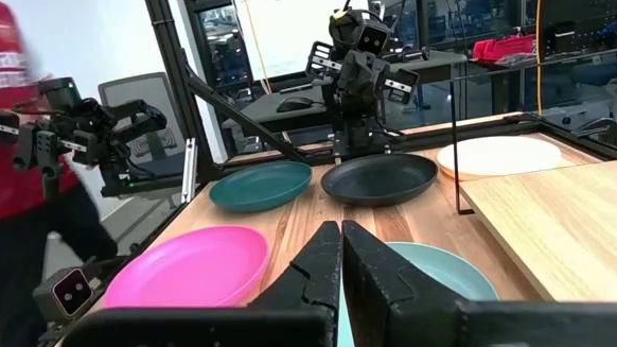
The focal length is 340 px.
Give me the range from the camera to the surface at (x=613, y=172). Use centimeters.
42.4 centimeters.
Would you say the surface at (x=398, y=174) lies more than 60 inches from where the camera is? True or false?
False
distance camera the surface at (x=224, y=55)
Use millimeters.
The depth is 3587 millimeters.
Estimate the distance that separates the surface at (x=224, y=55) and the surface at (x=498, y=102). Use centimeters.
262.2 centimeters or so.
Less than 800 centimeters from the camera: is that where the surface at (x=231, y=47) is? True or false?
True
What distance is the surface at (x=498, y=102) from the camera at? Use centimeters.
272.6 centimeters.
